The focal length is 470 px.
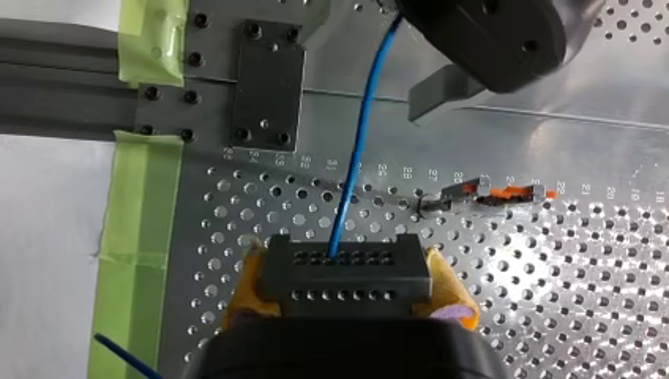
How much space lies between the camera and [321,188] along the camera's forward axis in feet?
1.204

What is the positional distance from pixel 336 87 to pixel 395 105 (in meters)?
0.048

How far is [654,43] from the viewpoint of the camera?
15.03 inches

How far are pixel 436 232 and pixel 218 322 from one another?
7.07 inches

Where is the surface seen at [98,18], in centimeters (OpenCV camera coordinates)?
(-18.0, -13.9, 36.0)

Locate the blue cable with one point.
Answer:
(358, 135)

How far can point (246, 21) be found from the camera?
0.369 m

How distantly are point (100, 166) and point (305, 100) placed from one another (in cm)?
16.4

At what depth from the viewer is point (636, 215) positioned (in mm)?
374

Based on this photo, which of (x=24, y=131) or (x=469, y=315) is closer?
(x=469, y=315)

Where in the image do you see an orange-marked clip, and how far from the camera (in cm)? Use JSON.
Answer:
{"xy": [497, 191], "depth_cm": 21.0}

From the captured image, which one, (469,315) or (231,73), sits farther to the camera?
(231,73)

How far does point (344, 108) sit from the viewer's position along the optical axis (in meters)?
0.371

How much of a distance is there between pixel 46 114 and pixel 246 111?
15.7 cm

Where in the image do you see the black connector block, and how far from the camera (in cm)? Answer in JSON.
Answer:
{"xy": [347, 273], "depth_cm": 11.5}

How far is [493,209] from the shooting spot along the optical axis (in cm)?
37.1

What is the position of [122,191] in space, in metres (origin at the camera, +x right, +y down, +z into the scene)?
(-0.163, -0.008, 0.362)

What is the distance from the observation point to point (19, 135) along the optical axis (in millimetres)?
368

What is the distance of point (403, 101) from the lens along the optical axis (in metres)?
0.375
